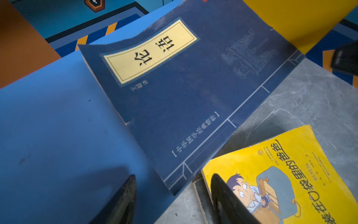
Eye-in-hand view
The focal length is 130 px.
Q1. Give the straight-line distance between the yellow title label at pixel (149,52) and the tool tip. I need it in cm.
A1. It measures 11.1 cm.

